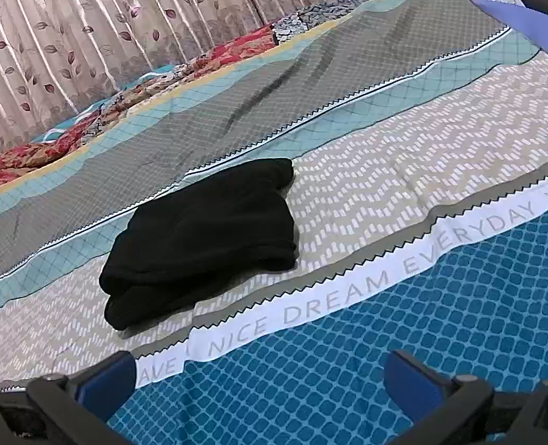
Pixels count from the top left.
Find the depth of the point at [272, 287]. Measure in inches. approximately 13.7 in
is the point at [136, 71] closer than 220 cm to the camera yes
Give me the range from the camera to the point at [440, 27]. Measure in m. approximately 0.590 m
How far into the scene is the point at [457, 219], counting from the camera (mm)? approximately 302 mm
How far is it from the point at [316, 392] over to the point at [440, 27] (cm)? approximately 63.5 cm
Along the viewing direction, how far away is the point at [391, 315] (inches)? approximately 10.3 in
